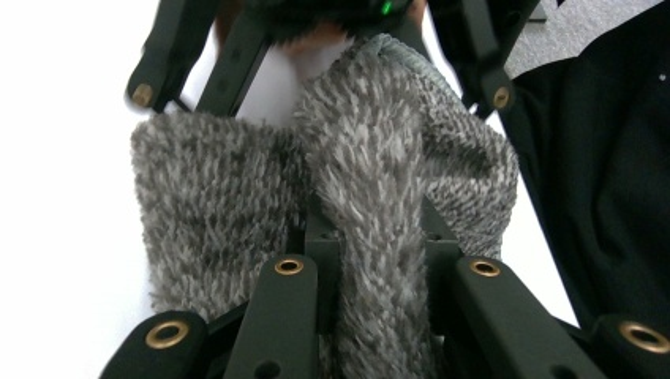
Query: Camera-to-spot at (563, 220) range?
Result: Approximately 9 in
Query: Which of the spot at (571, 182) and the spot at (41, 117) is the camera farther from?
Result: The spot at (571, 182)
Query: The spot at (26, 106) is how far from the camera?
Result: Approximately 7 in
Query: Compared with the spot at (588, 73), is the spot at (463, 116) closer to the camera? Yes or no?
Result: Yes
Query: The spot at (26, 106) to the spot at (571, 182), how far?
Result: Approximately 13 in
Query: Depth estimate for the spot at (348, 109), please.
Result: Approximately 3 in
